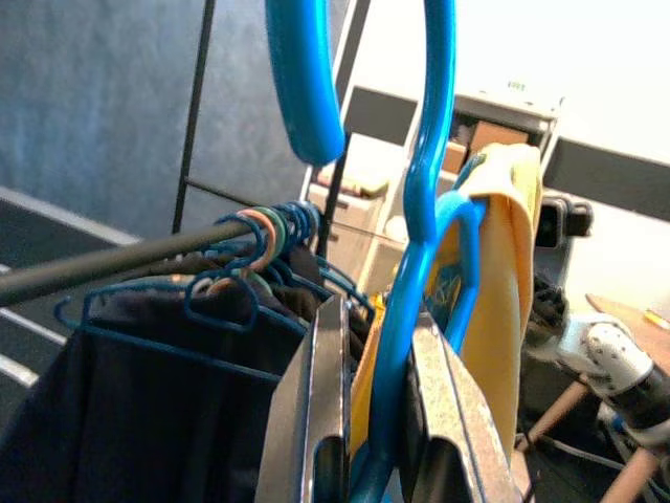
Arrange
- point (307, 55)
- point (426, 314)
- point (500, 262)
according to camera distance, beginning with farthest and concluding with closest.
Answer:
point (500, 262) → point (426, 314) → point (307, 55)

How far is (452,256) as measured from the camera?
0.447ft

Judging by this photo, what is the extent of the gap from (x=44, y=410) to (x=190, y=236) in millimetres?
327

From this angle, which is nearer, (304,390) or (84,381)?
(304,390)

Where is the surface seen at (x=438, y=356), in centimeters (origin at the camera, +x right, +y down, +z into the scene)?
(1.9, 1.9, 7.7)

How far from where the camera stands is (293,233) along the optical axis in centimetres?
55.6

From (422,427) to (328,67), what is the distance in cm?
5.7

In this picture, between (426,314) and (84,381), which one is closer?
(426,314)

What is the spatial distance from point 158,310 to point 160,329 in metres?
0.02

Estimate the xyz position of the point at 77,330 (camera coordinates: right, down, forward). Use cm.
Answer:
(-28.6, 8.9, 47.0)

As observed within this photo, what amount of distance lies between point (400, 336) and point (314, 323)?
19 millimetres

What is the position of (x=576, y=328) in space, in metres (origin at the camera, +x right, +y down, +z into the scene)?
(0.231, 0.075, 0.403)

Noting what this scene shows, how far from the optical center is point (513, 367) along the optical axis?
0.15 m

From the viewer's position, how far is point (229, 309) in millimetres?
453

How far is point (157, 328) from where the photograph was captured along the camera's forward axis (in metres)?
0.46

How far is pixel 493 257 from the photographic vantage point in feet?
0.47

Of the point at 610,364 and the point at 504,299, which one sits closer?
the point at 504,299

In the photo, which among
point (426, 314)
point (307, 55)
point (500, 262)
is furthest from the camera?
point (500, 262)

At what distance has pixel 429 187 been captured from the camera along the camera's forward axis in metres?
0.08

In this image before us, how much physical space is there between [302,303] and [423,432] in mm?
455

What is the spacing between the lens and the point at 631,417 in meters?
0.39

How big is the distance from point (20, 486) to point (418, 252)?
2.105 ft

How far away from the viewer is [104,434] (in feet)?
1.59
